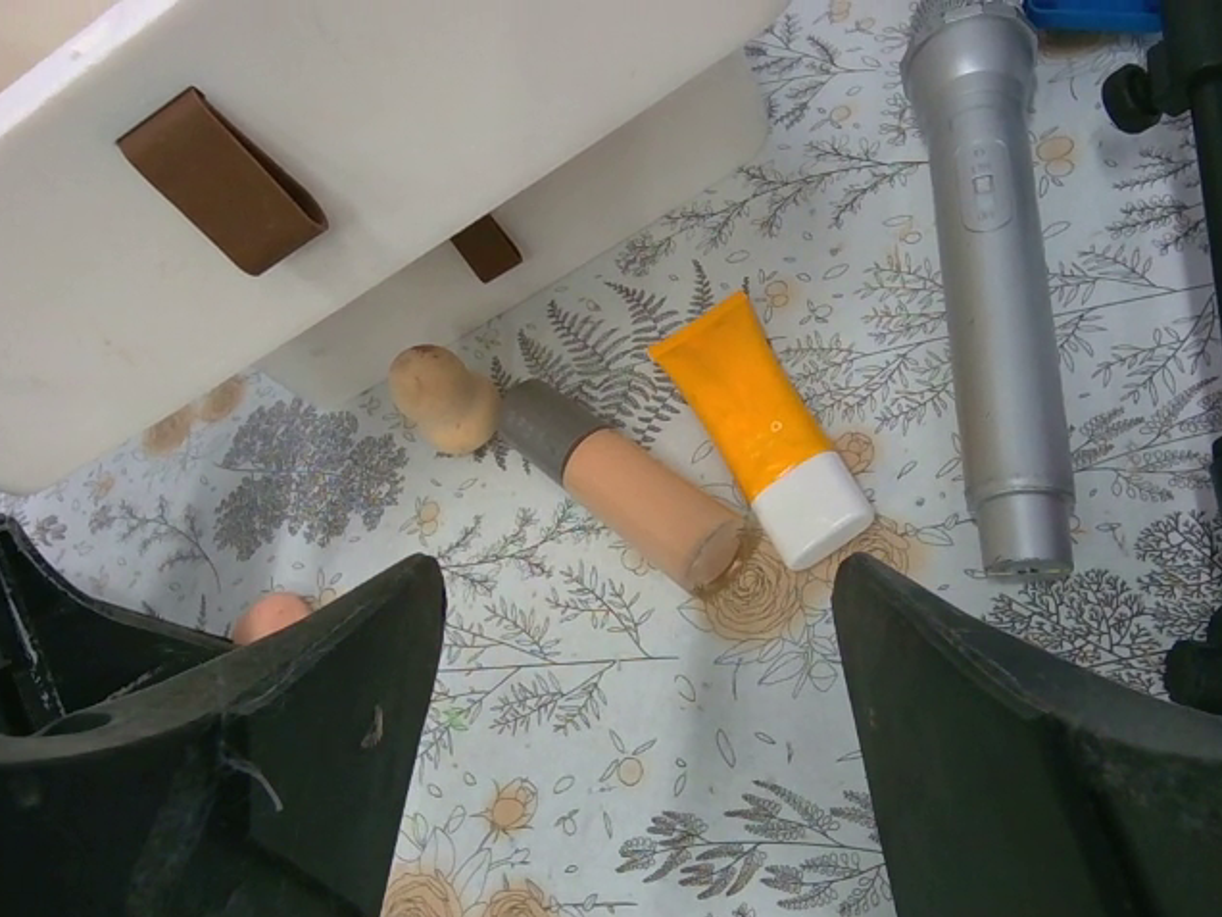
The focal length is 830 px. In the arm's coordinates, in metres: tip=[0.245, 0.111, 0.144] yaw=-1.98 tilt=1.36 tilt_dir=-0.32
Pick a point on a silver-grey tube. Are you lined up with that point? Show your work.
Silver-grey tube: pixel (971, 52)
Going straight down, the gripper lands at: (823, 712)
Gap right in the image ≈ 0.086 m
Gap up in the image ≈ 0.218 m
Image right, in the arm's axes = (cos(yaw), sin(yaw)) = (cos(-1.98), sin(-1.98)) = (-0.398, -0.917)
Image up, in the arm's axes = (-sin(yaw), cos(yaw)) = (0.917, -0.398)
Move = gap right × image right + gap up × image up = 0.086 × (-0.398, -0.917) + 0.218 × (0.917, -0.398) = (0.166, -0.166) m
New position = tip + move = (0.245, 0.111) + (0.166, -0.166) = (0.411, -0.055) m
Distance to move = √(0.166² + (-0.166)²) = 0.235 m
Lined up (within 0.02 m)? 0.235 ≥ 0.02, so no
